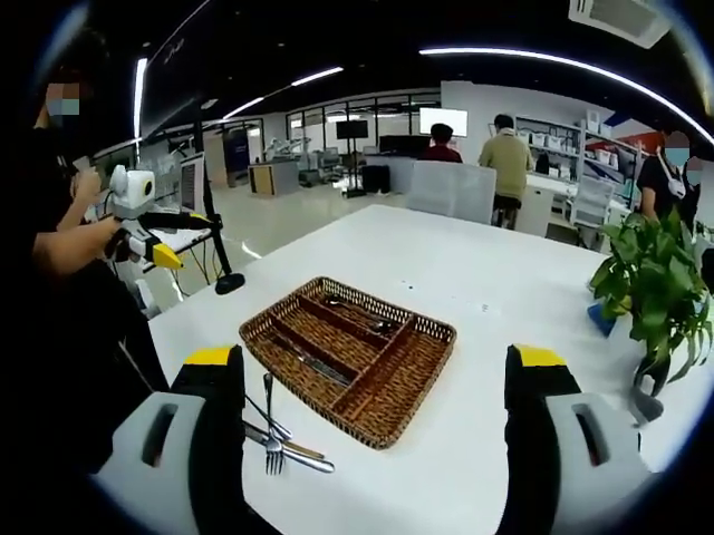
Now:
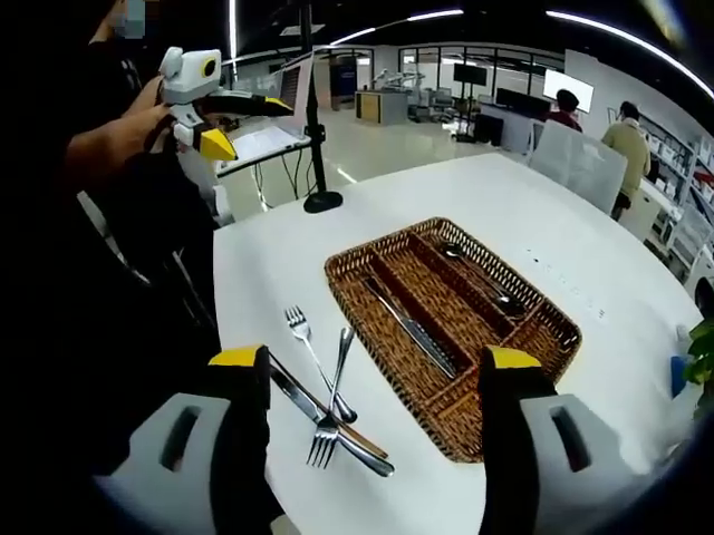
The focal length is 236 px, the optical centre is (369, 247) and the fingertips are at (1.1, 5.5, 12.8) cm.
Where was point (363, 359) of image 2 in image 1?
[284, 393]
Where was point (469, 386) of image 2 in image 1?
[367, 392]
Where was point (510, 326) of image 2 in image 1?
[386, 341]
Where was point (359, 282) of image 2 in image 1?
[268, 340]
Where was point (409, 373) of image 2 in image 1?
[320, 394]
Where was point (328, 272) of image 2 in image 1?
[243, 337]
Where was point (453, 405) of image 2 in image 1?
[358, 408]
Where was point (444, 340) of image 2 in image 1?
[339, 365]
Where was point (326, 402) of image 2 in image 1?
[266, 429]
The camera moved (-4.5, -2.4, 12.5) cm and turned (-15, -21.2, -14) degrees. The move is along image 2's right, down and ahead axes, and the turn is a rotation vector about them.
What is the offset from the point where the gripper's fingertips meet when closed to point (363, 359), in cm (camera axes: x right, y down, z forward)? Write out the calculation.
Match in image 1: (284, 393)
Lens distortion: too large to triangulate
Depth ~ 29.0 cm
Right of the camera ~ -0.9 cm
Down from the camera ~ 15.0 cm
Offset = (right, down, depth) - fingertips = (-0.9, 15.0, 29.0) - (1.1, 5.5, 12.8) = (-2.0, 9.5, 16.2) cm
Would closing now pinch that exact spot? no
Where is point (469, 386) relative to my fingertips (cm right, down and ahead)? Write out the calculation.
Match in image 1: (367, 392)
Lens distortion: too large to triangulate
Depth ~ 23.9 cm
Right of the camera ~ 12.4 cm
Down from the camera ~ 17.4 cm
Offset = (right, down, depth) - fingertips = (12.4, 17.4, 23.9) - (1.1, 5.5, 12.8) = (11.3, 11.9, 11.1) cm
Would closing now pinch that exact spot? no
